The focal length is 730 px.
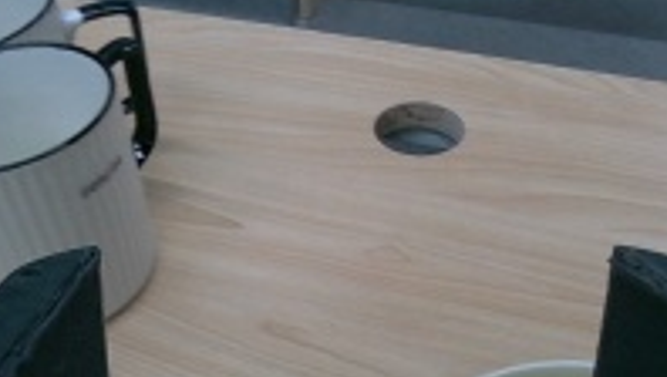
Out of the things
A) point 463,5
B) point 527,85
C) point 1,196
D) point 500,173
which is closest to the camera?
point 1,196

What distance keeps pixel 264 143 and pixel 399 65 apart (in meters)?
0.109

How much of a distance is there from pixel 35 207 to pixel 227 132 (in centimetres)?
16.8

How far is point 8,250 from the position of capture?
26.4 centimetres

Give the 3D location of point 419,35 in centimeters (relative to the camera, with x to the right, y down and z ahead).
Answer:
(18.2, -32.7, 162.0)

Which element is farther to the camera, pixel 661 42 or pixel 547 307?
pixel 661 42

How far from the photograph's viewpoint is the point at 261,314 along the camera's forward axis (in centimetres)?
31.3

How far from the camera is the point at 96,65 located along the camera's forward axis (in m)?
0.291

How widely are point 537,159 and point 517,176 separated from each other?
19 millimetres

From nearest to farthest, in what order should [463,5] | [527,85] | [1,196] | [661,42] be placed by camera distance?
1. [1,196]
2. [527,85]
3. [661,42]
4. [463,5]

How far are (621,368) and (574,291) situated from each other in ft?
0.777

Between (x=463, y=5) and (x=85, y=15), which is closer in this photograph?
(x=85, y=15)

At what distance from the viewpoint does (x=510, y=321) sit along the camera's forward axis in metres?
0.309

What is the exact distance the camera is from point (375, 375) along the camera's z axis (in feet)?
0.949

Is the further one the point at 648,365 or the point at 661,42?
the point at 661,42

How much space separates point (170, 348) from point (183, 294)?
0.098 ft

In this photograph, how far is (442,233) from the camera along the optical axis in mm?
349

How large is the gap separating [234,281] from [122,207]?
0.067 m

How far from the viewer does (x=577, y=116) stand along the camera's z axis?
0.417 m

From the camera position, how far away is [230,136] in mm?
411

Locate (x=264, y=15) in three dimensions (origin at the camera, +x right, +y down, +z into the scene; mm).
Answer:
(-155, -381, 1649)

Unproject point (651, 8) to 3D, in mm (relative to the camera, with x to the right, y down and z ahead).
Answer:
(690, -389, 1669)

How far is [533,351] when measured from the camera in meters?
0.297
